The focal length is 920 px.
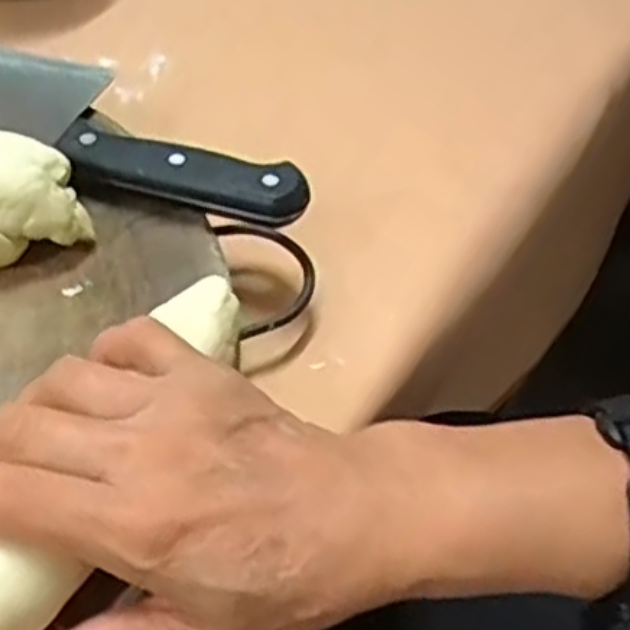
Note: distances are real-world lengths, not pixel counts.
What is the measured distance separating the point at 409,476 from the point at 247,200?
14.9 centimetres

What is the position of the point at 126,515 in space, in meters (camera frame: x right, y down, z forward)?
(-0.051, 0.054, 0.245)

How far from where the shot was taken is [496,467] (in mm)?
275

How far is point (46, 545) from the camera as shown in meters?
0.243

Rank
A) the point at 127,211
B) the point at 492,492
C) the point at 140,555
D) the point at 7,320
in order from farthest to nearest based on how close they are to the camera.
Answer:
the point at 127,211
the point at 7,320
the point at 492,492
the point at 140,555

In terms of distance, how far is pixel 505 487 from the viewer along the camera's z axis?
270 millimetres

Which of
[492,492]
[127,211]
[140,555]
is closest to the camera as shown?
[140,555]

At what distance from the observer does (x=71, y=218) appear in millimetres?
358

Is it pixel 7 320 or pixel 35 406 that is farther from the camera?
pixel 7 320

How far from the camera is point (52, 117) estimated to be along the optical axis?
1.334ft

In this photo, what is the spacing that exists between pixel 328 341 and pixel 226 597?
16.4 centimetres

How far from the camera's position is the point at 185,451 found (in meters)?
0.259

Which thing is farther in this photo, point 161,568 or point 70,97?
point 70,97

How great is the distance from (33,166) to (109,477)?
0.491ft

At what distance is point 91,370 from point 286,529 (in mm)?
77

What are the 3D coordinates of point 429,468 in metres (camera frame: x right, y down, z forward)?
(0.033, 0.045, 0.274)

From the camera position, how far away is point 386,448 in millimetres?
281

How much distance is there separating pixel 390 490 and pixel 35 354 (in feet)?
0.476

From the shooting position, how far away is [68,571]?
0.251 meters

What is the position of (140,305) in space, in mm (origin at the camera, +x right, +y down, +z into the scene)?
(-68, -4, 354)

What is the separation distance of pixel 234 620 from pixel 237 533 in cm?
2.4

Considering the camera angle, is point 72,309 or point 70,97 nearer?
point 72,309

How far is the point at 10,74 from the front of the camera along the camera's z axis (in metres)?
0.438
